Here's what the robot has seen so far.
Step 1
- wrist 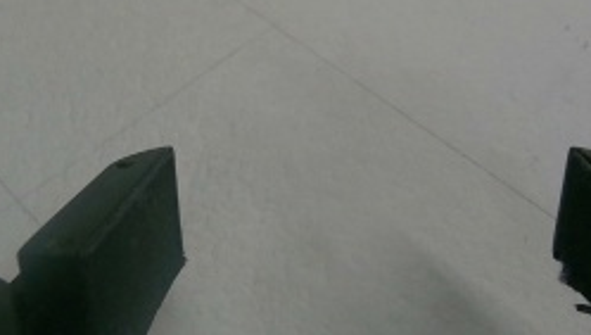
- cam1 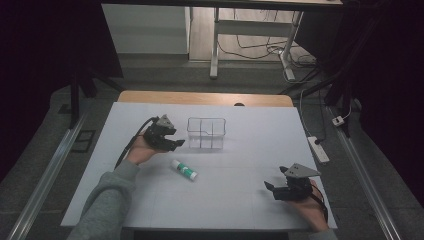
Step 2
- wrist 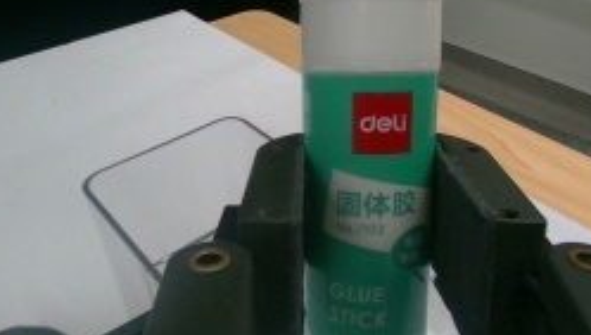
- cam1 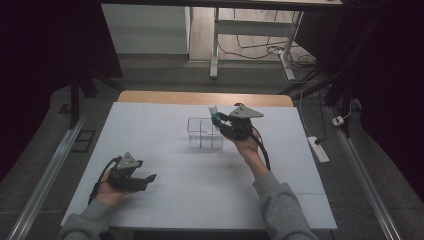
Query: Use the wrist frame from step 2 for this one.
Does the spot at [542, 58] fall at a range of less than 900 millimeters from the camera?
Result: No
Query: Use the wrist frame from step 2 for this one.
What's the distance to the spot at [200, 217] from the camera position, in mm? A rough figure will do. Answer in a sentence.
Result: It's roughly 303 millimeters from the lens.
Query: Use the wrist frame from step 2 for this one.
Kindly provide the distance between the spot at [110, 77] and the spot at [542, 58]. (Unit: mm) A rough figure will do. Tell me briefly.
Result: Somewhere around 1522 millimeters.
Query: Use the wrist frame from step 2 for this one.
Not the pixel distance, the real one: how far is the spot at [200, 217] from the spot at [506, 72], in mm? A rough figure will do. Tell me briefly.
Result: 1624 millimeters
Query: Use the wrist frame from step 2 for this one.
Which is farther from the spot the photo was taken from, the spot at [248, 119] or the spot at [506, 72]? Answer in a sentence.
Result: The more distant is the spot at [506, 72].
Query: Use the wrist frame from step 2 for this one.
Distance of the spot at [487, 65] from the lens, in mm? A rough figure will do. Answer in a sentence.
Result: That's 1728 millimeters.
